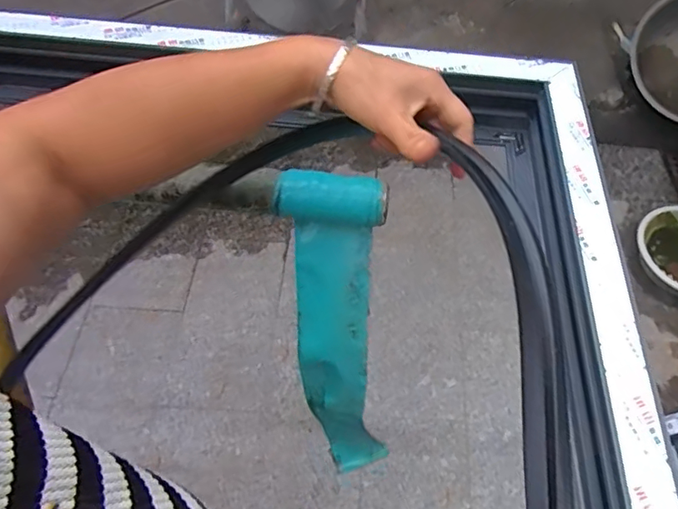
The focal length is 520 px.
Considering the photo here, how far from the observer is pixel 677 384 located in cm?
149.7

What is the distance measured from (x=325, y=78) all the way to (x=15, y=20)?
379 millimetres

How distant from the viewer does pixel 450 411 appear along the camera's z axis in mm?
1468

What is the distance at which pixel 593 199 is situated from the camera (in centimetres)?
44.1

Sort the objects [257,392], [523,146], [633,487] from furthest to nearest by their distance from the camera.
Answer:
[257,392] > [523,146] > [633,487]

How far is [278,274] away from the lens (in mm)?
1720

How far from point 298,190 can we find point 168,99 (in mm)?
199

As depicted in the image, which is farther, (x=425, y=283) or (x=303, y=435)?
(x=425, y=283)

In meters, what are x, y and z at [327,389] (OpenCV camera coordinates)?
(-0.016, 0.186, 0.712)

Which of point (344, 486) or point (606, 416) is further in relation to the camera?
point (344, 486)

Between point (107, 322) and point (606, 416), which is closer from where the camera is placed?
point (606, 416)

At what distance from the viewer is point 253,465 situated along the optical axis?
4.620 ft

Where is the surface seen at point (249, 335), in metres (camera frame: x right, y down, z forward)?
(-0.273, 0.247, 1.603)

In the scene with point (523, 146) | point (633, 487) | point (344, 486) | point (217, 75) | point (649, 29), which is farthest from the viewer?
point (649, 29)

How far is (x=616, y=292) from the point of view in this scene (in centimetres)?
39.1

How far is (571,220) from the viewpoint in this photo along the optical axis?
43.1 cm

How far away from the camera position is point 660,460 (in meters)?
0.326

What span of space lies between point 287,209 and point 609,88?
6.631ft

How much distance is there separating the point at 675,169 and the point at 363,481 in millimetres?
1700

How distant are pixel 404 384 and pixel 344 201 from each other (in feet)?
3.471

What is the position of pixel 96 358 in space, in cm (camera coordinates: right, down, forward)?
(-72.2, 31.0, 158.0)

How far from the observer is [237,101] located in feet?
1.290

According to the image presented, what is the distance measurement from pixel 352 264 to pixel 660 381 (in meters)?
1.362
